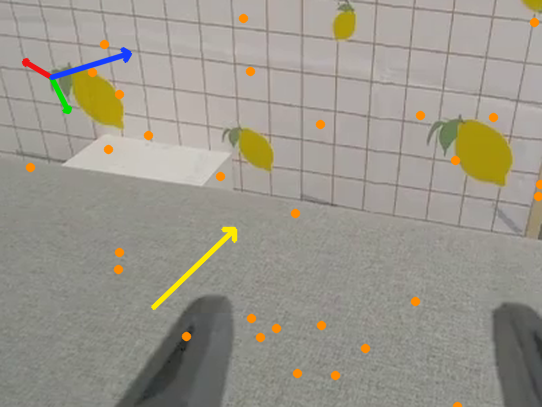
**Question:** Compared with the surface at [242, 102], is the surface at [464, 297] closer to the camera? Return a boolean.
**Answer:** True

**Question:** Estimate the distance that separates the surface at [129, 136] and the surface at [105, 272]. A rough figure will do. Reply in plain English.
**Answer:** Roughly 73 cm.

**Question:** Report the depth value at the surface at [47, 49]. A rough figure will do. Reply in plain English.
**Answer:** Approximately 105 cm.

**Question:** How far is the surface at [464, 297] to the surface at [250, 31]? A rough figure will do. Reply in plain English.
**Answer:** 66 cm

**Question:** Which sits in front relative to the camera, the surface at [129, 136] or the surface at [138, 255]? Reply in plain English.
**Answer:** The nearer one is the surface at [138, 255].

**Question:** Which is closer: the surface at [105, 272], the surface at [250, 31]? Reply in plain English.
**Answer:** Should be the surface at [105, 272].

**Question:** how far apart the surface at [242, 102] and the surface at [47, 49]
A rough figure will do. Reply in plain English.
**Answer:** About 31 cm.

